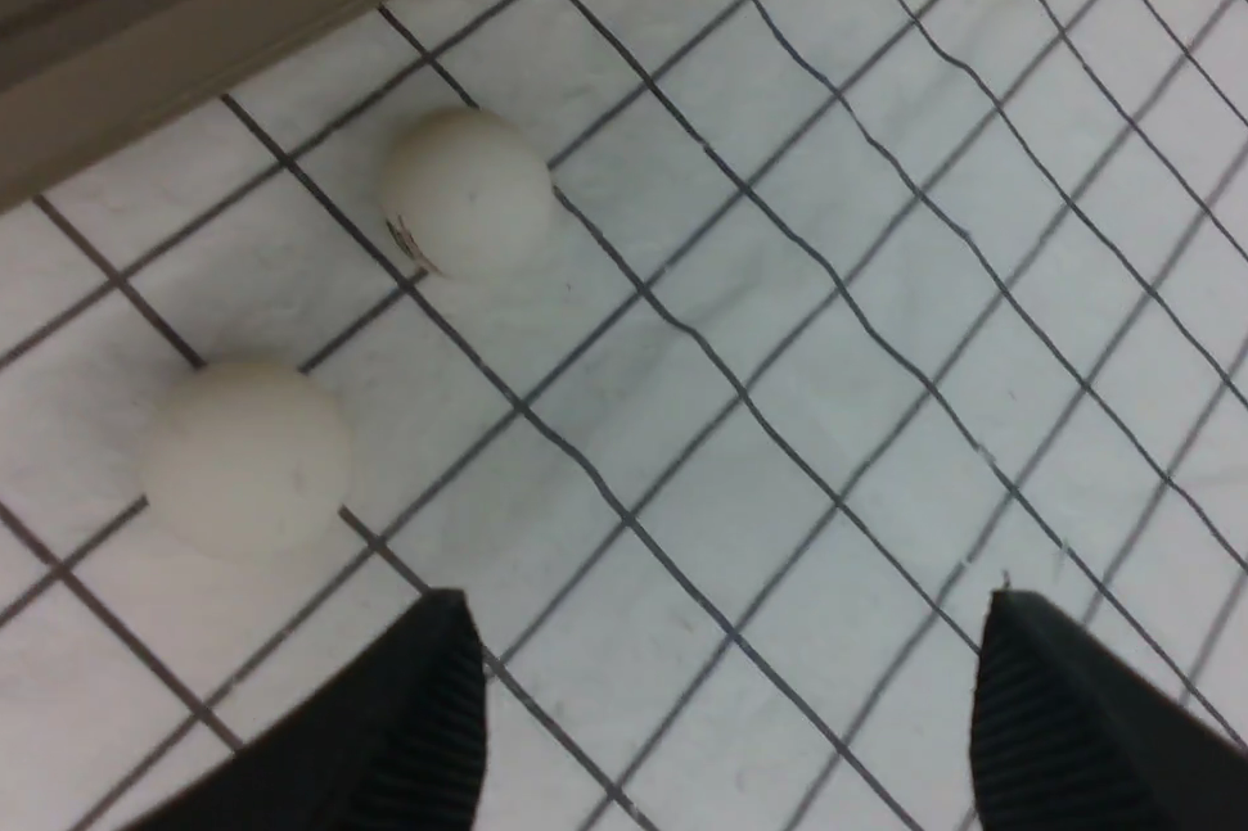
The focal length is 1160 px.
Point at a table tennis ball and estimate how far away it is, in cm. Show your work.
Location: (246, 469)
Opposite edges: (245, 364), (245, 558)
Apparent size = 558 − 364 = 194 px
Real size ≈ 3.9 cm
Distance = focal length × real size / apparent size = 1160 × 3.9 / 194 = 23.3 cm
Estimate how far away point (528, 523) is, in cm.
28.0
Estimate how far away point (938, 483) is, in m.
0.332
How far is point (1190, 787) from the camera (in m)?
0.080
